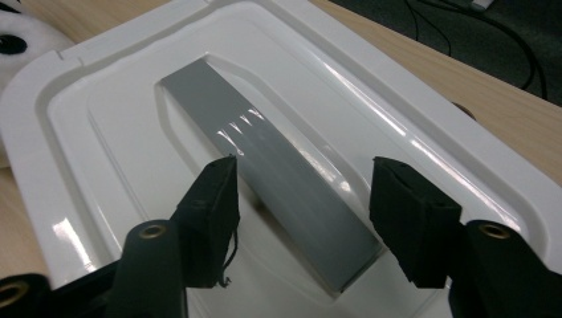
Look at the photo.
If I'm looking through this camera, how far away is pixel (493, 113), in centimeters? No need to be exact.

29 centimeters

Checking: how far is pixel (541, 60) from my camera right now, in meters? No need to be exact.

1.17 meters

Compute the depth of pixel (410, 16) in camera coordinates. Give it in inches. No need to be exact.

51 inches

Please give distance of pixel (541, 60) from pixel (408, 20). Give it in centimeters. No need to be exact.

55 centimeters

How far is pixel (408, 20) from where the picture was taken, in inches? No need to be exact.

51 inches

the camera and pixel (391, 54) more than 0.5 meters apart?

Nope

